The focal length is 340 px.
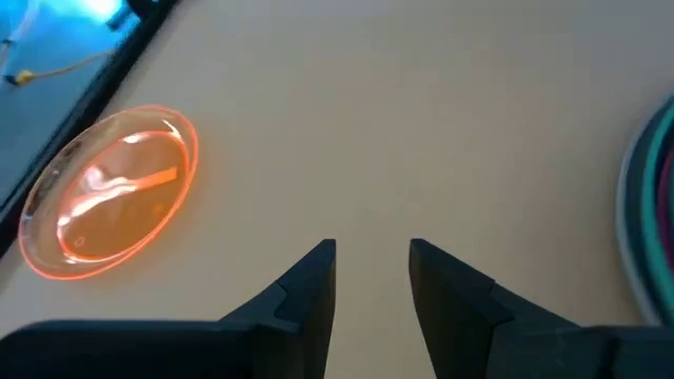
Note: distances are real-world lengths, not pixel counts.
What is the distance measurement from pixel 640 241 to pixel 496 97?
12.3 cm

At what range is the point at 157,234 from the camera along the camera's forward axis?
0.839 feet

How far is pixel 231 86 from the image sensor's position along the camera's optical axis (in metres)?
0.316

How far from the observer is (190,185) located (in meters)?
0.271

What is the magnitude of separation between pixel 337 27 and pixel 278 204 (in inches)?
7.24

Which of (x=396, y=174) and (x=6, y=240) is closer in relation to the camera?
(x=396, y=174)

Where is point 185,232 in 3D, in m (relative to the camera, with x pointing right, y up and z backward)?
(-0.114, -0.029, -0.251)

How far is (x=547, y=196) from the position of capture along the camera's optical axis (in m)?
0.201

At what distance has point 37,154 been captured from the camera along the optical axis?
0.332 meters

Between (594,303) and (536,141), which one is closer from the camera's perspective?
(594,303)

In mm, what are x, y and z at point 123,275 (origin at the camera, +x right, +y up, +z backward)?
(-158, -60, -247)

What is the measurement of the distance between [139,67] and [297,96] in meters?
0.209

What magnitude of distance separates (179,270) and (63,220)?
13.4cm

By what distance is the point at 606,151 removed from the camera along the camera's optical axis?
204 mm

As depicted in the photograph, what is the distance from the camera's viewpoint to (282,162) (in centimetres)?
26.0

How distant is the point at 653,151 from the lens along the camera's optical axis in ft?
0.589

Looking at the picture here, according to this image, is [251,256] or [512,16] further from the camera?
[512,16]

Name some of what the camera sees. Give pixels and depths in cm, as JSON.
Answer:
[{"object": "orange plate", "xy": [111, 190], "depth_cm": 29.0}]
